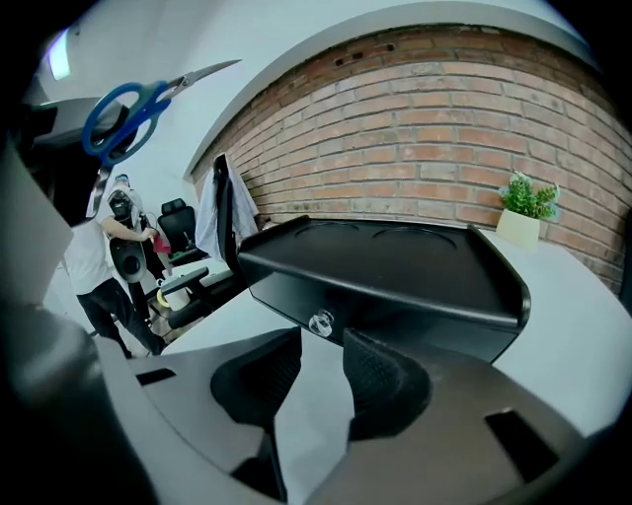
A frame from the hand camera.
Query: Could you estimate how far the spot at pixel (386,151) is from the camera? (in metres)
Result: 0.419 metres
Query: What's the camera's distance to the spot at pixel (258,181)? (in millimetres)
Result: 871 millimetres
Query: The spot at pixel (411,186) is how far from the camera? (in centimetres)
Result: 42.4 centimetres
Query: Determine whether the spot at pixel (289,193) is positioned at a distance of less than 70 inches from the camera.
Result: Yes
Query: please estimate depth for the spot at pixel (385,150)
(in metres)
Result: 0.420 metres
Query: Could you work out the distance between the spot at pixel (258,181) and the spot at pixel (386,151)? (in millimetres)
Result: 768 millimetres
